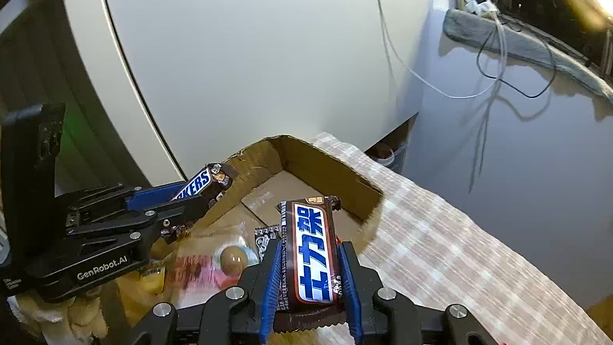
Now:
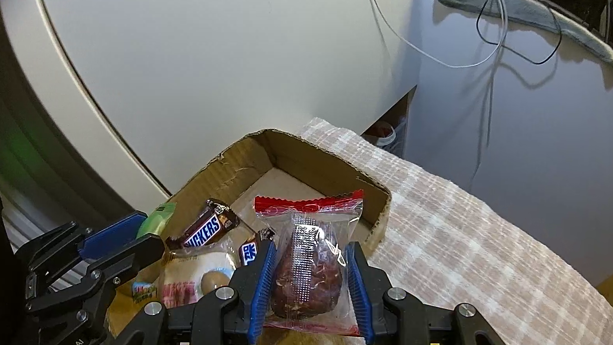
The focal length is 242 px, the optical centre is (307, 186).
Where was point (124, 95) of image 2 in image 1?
[165, 87]
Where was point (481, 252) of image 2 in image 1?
[461, 256]
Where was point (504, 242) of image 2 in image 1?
[482, 250]
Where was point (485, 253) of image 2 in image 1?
[465, 257]
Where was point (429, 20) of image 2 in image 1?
[435, 52]
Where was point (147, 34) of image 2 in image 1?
[192, 37]
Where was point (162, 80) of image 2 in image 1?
[199, 80]
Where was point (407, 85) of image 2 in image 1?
[409, 112]
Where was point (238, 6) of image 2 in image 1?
[270, 26]
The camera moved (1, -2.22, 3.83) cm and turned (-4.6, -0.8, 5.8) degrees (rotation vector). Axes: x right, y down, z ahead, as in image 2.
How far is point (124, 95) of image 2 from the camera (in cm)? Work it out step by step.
Same point in image 1: (165, 87)
Lens distortion: too large to triangulate
Depth by eye ≈ 16.2 cm
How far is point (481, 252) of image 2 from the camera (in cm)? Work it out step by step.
Same point in image 1: (461, 256)
Lens distortion: too large to triangulate
Depth by eye ≈ 18.0 cm
